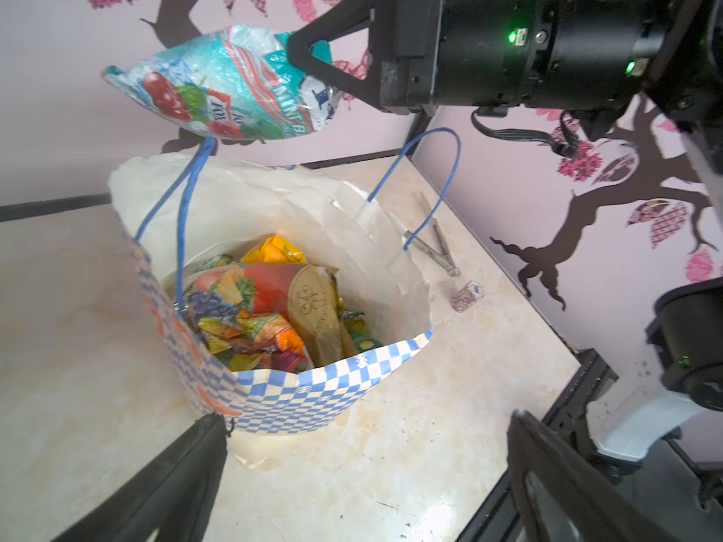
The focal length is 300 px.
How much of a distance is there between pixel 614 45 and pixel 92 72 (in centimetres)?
60.2

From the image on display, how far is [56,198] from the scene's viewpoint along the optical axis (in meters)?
0.509

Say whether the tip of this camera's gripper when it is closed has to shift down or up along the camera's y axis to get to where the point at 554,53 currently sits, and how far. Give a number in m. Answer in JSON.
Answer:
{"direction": "up", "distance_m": 0.152}

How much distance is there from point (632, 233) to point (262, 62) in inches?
30.96

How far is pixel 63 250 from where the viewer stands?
18.10 inches

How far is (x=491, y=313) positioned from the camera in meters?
0.713

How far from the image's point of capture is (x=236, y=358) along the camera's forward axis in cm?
32.5

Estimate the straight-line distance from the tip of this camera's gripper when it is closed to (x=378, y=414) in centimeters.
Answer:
43.8

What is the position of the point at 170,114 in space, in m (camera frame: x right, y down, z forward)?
(-0.128, -0.099, 0.200)

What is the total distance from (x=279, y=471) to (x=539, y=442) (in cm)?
42.3

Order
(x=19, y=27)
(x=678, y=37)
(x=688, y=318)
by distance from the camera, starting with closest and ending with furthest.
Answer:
1. (x=678, y=37)
2. (x=688, y=318)
3. (x=19, y=27)

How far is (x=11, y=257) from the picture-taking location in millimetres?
431

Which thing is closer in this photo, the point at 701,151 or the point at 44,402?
the point at 701,151

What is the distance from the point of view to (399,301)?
1.255 feet

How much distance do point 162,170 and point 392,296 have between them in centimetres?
28.3

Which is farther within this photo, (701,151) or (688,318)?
(688,318)

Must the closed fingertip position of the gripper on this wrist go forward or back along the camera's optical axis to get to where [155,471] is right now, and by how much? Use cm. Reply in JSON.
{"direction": "back", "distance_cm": 2.6}

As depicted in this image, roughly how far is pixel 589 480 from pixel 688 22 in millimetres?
200

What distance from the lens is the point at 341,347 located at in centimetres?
35.7

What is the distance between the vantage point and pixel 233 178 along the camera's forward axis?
0.352 meters

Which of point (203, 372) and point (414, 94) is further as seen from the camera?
point (203, 372)

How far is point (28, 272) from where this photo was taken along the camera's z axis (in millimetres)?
430

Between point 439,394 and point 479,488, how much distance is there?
0.456ft

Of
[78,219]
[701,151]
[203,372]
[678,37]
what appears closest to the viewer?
[678,37]

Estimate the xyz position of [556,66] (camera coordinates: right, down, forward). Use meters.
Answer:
(0.103, -0.101, 0.155)

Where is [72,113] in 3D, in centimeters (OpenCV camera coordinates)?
(-43.0, -22.0, 44.3)

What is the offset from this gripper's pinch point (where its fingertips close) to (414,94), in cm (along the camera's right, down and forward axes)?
(2.8, -13.7, 6.4)
